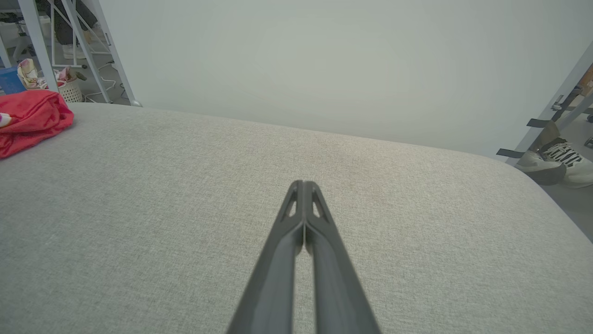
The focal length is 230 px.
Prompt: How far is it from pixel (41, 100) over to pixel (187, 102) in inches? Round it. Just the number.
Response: 16

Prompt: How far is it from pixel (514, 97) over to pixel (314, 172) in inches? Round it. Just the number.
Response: 21

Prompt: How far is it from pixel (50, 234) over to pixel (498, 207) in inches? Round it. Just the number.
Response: 22

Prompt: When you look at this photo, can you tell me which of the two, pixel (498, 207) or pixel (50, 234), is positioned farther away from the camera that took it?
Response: pixel (498, 207)

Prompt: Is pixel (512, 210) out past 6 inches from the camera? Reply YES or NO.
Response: YES

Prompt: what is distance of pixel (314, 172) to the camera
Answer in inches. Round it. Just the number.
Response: 13

